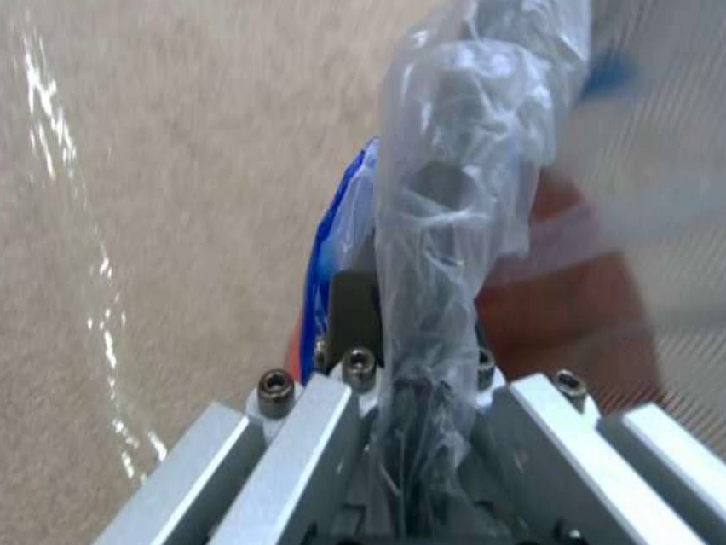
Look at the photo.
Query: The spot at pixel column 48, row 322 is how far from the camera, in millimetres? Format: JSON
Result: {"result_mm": 349}
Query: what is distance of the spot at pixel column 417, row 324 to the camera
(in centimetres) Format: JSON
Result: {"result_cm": 10}
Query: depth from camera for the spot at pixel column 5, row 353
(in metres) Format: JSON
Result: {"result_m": 0.34}
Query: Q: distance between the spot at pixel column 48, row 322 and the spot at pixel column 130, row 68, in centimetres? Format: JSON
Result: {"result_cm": 21}
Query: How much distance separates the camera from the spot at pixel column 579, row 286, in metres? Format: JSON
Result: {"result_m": 0.21}
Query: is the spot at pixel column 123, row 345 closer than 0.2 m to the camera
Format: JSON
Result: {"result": false}
